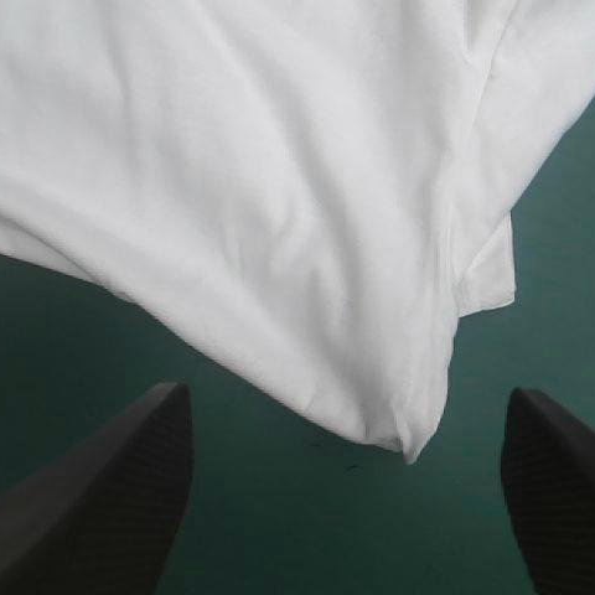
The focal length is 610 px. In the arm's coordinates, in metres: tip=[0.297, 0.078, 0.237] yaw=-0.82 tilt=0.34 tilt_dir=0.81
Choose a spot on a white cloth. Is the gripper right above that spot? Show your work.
White cloth: pixel (291, 176)
Where the gripper would land: (349, 335)
Offset right in the image ≈ -0.027 m
Offset up in the image ≈ 0.069 m
Image right, in the arm's axes = (cos(yaw), sin(yaw)) = (cos(-0.82), sin(-0.82)) = (0.682, -0.731)
Image up, in the arm's axes = (-sin(yaw), cos(yaw)) = (0.731, 0.682)
Move = offset right · image right + offset up · image up = -0.027 · (0.682, -0.731) + 0.069 · (0.731, 0.682) = (0.032, 0.067) m
New position = tip + move = (0.297, 0.078) + (0.032, 0.067) = (0.329, 0.145) m
Distance to move = √(0.032² + 0.067²) = 0.074 m
Lined up (within 0.02 m)? 0.074 ≥ 0.02, so no
